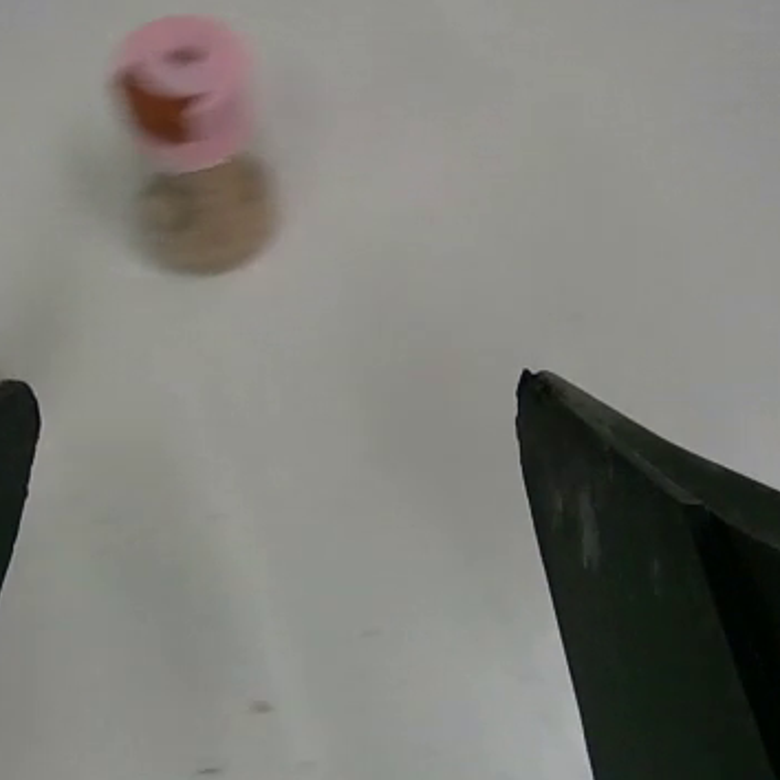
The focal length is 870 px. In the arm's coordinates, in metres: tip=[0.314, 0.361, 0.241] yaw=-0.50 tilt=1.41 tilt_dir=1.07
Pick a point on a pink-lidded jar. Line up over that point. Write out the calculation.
Pink-lidded jar: at (181, 78)
Going straight down, the gripper lands at: (283, 614)
Gap right in the picture ≈ -0.035 m
Gap up in the picture ≈ 0.156 m
Picture right, in the arm's axes = (cos(yaw), sin(yaw)) = (cos(-0.50), sin(-0.50)) = (0.878, -0.479)
Picture up, in the arm's axes = (-sin(yaw), cos(yaw)) = (0.479, 0.878)
Move = gap right × picture right + gap up × picture up = -0.035 × (0.878, -0.479) + 0.156 × (0.479, 0.878) = (0.044, 0.154) m
New position = tip + move = (0.314, 0.361) + (0.044, 0.154) = (0.358, 0.515) m
Length of the move = √(0.044² + 0.154²) = 0.160 m
Lined up before moving (within 0.02 m)? 0.160 ≥ 0.02, so no
